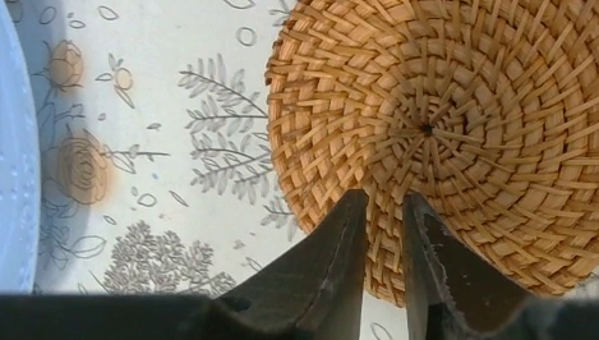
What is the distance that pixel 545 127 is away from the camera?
12.6 cm

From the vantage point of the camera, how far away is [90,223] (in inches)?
9.04

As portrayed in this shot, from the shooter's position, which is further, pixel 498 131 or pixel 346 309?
pixel 498 131

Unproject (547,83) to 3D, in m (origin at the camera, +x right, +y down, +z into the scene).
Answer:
(0.059, -0.020, 0.124)

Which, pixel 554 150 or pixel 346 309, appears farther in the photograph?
pixel 554 150

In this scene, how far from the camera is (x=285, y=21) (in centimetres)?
16.6

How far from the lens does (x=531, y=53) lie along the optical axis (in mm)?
124

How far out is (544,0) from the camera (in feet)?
0.395

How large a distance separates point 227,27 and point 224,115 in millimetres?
28

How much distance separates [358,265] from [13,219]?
180 mm

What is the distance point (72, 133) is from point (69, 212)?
33 mm

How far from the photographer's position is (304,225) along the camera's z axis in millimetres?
168

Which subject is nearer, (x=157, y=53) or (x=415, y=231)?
(x=415, y=231)

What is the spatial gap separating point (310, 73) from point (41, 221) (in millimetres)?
146

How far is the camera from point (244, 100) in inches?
7.07

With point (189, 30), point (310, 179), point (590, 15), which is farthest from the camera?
point (189, 30)

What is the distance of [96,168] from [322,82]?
107mm

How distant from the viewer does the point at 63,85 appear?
221mm

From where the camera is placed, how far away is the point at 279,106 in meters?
0.166

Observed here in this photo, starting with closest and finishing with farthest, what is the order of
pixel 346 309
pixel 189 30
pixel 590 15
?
1. pixel 346 309
2. pixel 590 15
3. pixel 189 30

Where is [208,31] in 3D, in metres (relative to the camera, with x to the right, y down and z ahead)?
(-0.028, -0.045, 0.181)

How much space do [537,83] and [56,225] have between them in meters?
0.196

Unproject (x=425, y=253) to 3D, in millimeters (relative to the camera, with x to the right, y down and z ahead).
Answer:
(23, 15, 97)
